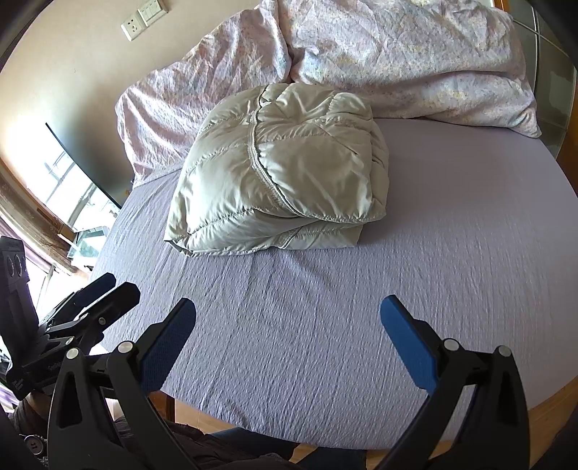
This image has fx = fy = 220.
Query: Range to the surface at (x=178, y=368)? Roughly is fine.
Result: ~23 centimeters
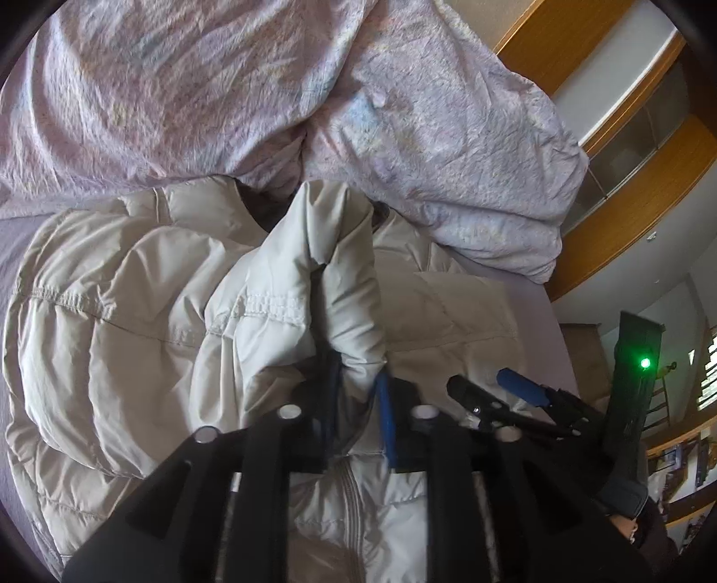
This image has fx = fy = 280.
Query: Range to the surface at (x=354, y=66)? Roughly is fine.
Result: ~23 centimeters
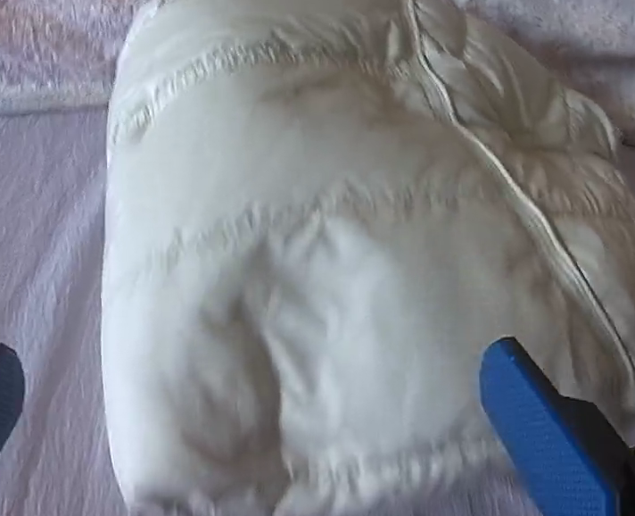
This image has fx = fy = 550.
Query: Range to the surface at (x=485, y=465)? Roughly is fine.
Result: ~17 centimeters
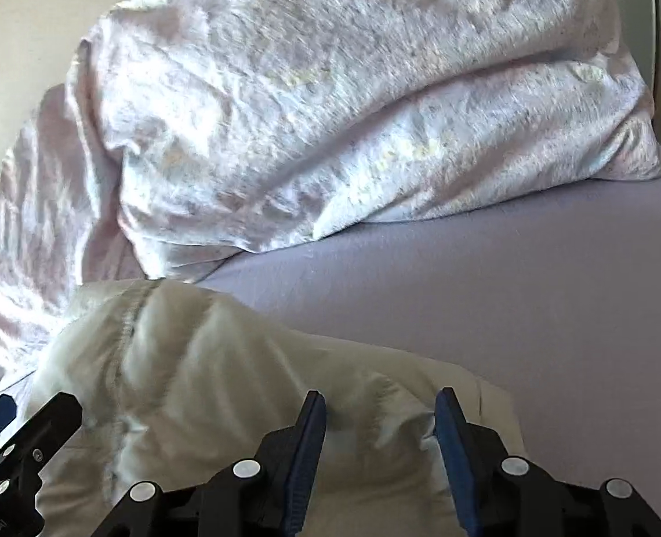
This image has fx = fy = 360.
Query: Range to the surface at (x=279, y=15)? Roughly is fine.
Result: ~24 centimeters
